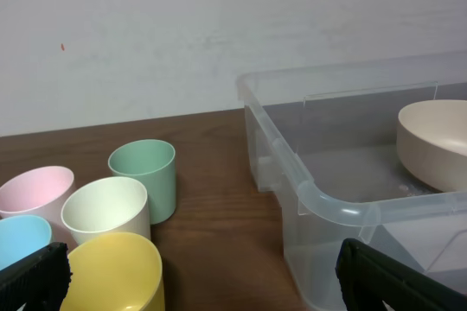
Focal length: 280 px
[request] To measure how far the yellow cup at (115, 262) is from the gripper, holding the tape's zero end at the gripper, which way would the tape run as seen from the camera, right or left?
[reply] left
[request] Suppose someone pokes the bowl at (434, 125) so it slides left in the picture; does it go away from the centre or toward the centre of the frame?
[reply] toward the centre
